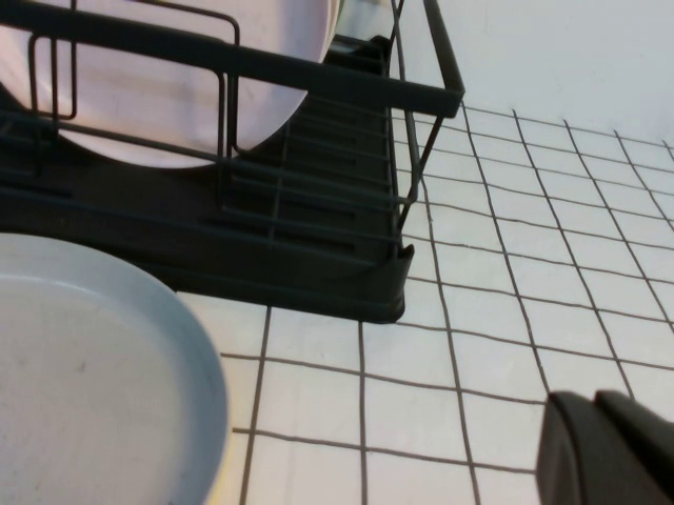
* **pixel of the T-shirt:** no T-shirt in this image
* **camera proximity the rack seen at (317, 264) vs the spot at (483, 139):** the rack seen at (317, 264)
